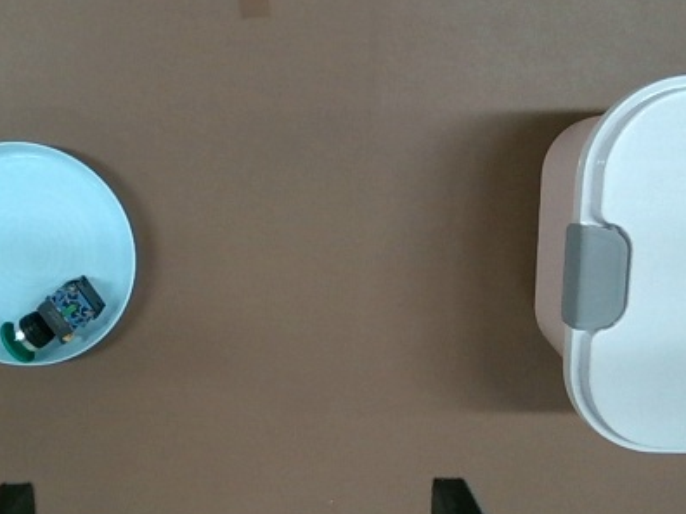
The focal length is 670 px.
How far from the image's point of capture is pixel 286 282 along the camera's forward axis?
0.562 meters

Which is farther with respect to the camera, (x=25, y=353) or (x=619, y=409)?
(x=25, y=353)

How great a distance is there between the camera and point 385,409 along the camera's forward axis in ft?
1.939

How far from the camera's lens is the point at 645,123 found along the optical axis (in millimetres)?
403

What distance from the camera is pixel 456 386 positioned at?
1.943 feet

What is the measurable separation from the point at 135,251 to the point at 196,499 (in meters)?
0.230

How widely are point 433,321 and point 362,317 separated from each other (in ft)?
0.198

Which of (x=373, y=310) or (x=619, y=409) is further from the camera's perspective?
(x=373, y=310)

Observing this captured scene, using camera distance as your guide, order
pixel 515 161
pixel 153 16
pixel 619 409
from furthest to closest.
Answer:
pixel 515 161, pixel 153 16, pixel 619 409

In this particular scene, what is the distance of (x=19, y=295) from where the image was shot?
0.543 metres

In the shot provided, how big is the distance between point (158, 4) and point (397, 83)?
199 mm

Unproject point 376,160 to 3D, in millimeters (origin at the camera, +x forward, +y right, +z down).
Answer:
(549, 26, -79)

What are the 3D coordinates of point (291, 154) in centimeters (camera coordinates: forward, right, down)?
(54.2, -4.2, -8.3)

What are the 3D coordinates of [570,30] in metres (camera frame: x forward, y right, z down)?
(0.541, 0.179, -0.179)

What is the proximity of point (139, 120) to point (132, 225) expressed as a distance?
0.087 metres

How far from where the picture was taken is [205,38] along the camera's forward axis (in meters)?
0.519

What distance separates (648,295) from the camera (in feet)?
1.399

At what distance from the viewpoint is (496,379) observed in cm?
59.4

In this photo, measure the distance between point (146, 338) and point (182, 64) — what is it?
230 millimetres

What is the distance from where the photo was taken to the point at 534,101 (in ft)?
1.804

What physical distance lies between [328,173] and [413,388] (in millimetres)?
199

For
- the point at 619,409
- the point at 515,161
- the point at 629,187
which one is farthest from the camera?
the point at 515,161

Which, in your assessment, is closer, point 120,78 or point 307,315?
point 120,78
